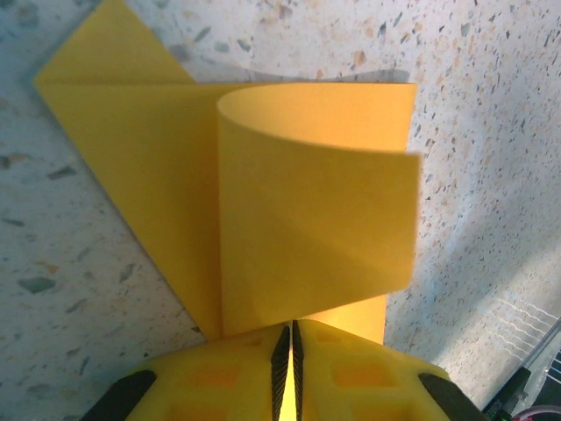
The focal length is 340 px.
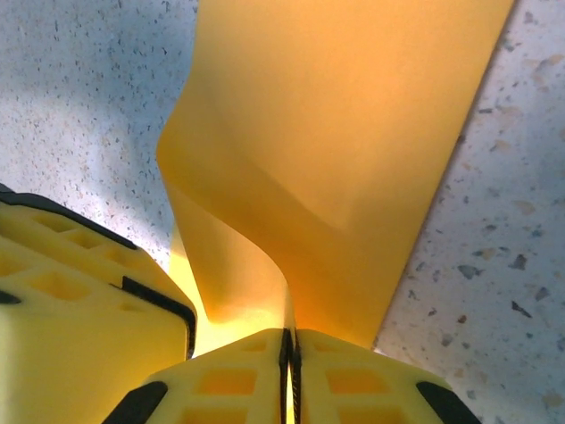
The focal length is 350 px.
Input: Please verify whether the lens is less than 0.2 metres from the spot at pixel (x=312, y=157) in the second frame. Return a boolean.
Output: True
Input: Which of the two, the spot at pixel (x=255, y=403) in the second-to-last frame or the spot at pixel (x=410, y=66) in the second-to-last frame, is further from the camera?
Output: The spot at pixel (x=410, y=66) in the second-to-last frame
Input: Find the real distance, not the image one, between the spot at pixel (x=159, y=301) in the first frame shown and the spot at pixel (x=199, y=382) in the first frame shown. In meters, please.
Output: 0.017 metres
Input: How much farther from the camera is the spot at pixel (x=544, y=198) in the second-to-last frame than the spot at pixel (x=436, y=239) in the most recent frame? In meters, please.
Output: 0.125 metres
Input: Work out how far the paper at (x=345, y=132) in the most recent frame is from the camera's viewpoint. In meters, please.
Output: 0.090 metres
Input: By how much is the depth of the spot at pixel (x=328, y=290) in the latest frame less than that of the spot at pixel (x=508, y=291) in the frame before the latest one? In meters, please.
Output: 0.132 metres
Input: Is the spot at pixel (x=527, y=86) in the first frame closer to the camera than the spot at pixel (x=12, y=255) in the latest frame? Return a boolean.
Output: False
